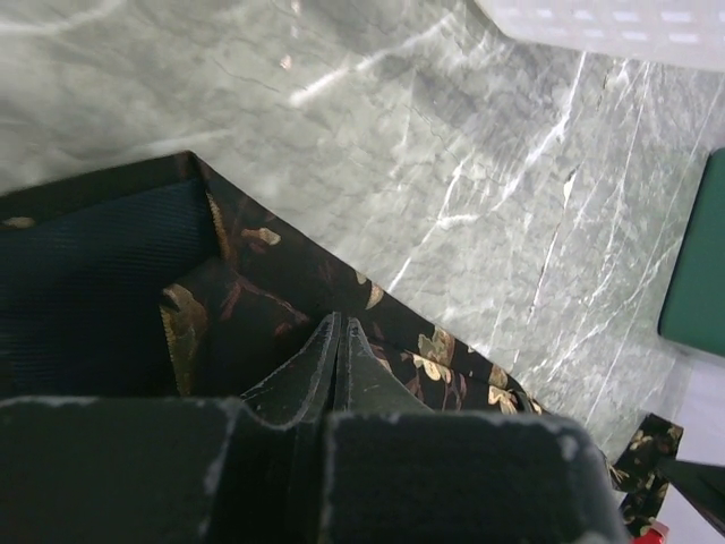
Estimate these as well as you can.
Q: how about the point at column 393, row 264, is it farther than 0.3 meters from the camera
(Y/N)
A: N.
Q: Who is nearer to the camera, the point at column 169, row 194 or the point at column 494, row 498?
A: The point at column 494, row 498.
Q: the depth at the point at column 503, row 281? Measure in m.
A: Roughly 0.235 meters.
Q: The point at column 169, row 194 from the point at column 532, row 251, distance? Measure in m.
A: Roughly 0.202 meters.
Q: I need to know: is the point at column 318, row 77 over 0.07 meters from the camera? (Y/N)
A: Y.
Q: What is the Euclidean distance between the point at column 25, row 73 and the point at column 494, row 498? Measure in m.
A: Roughly 0.114 meters.
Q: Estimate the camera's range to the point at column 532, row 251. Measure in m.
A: Roughly 0.251 meters.
